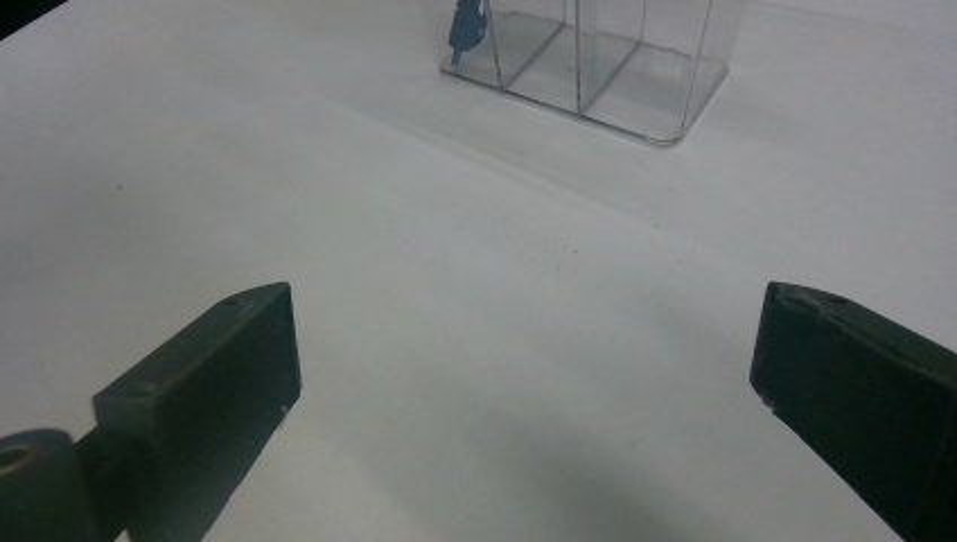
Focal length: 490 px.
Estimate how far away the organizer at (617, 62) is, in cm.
22.5
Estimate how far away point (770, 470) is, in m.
0.131
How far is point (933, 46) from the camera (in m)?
0.197
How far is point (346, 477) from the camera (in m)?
0.150
